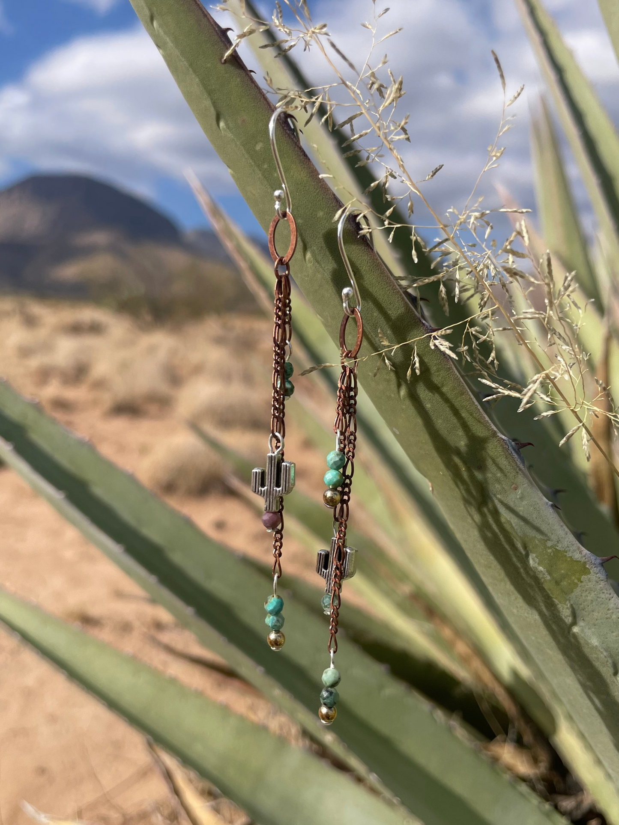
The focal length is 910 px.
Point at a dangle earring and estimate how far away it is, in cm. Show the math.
Position in the image: (285, 388)
Endpoints: (272, 648), (281, 108)
Apparent size = √((281 - 272)² + (648 - 108)²) = 540 px
True size ≈ 10.3 cm
Distance from the camera = focal length · true size / apparent size = 910 · 10.3 / 540 = 17.4 cm
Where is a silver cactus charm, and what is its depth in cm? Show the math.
Position in the image: (273, 481)
Endpoints: (267, 511), (280, 451)
Apparent size = √((280 - 267)² + (511 - 451)²) = 61 px
True size ≈ 1.2 cm
Distance from the camera = focal length · true size / apparent size = 910 · 1.2 / 61 = 17.9 cm
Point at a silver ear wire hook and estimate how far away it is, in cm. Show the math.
Position in the image: (280, 168)
Endpoints: (275, 110), (283, 218)
Apparent size = √((283 - 275)² + (218 - 110)²) = 108 px
True size ≈ 1.8 cm
Distance from the camera = focal length · true size / apparent size = 910 · 1.8 / 108 = 15.2 cm
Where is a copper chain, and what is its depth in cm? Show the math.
Position in the image: (279, 355)
Endpoints: (276, 575), (289, 211)
Apparent size = √((289 - 276)² + (575 - 211)²) = 364 px
True size ≈ 6.8 cm
Distance from the camera = focal length · true size / apparent size = 910 · 6.8 / 364 = 17.0 cm
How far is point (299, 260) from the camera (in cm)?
15.7
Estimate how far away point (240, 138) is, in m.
0.15
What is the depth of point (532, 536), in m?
0.16
